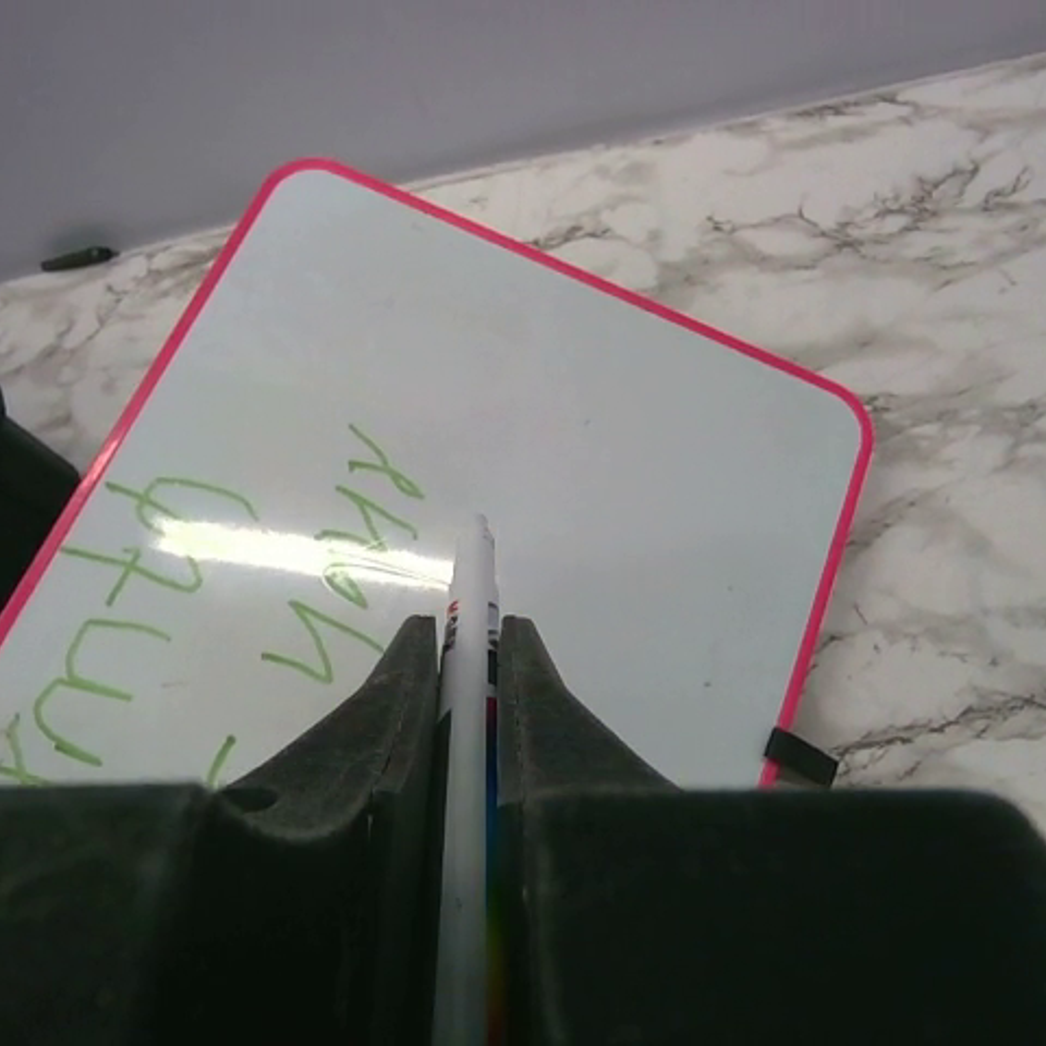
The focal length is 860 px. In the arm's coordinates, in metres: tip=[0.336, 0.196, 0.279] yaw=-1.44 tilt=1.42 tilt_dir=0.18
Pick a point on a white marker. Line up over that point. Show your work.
White marker: at (458, 1001)
Going straight down, the gripper lands at: (476, 640)
Gap right in the picture ≈ 0.017 m (measured parallel to the ground, though from here the point appears left of the landing spot)
Gap up in the picture ≈ -0.057 m
Picture right, in the arm's axes = (cos(yaw), sin(yaw)) = (cos(-1.44), sin(-1.44)) = (0.130, -0.991)
Picture up, in the arm's axes = (-sin(yaw), cos(yaw)) = (0.991, 0.130)
Move = gap right * picture right + gap up * picture up = 0.017 * (0.130, -0.991) + (-0.057) * (0.991, 0.130) = (-0.054, -0.024) m
Goal = tip + move = (0.336, 0.196) + (-0.054, -0.024) = (0.282, 0.172) m
Distance to move = sqrt((-0.054)^2 + (-0.024)^2) = 0.059 m
Already lined up (within 0.02 m)? 0.059 >= 0.02, so no
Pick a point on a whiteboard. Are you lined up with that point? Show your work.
Whiteboard: at (382, 371)
Going straight down, the gripper lands at: (476, 640)
Gap right in the picture ≈ -0.093 m
Gap up in the picture ≈ 0.186 m
Picture right, in the arm's axes = (cos(yaw), sin(yaw)) = (cos(-1.44), sin(-1.44)) = (0.130, -0.991)
Picture up, in the arm's axes = (-sin(yaw), cos(yaw)) = (0.991, 0.130)
Move = gap right * picture right + gap up * picture up = -0.093 * (0.130, -0.991) + 0.186 * (0.991, 0.130) = (0.172, 0.116) m
Goal = tip + move = (0.336, 0.196) + (0.172, 0.116) = (0.508, 0.312) m
Distance to move = sqrt(0.172^2 + 0.116^2) = 0.207 m
Lined up (within 0.02 m)? 0.207 >= 0.02, so no
